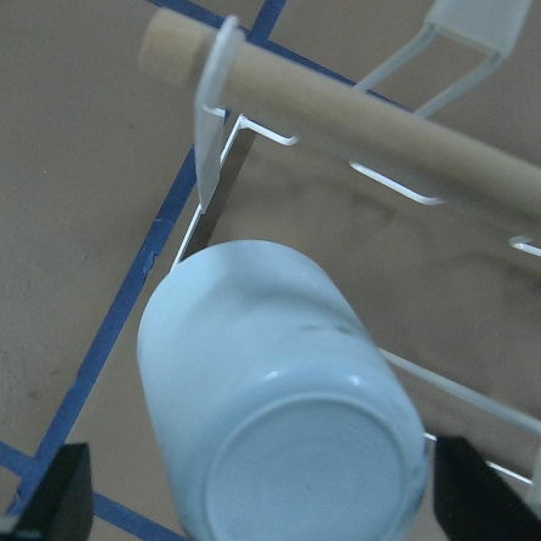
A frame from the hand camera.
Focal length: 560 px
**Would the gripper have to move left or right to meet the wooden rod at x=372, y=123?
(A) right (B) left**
(A)

